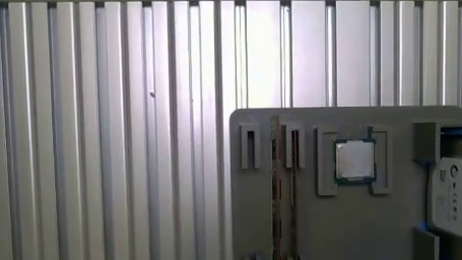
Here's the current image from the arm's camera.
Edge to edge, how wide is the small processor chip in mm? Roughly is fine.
roughly 33 mm
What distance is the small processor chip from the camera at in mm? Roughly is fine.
roughly 336 mm
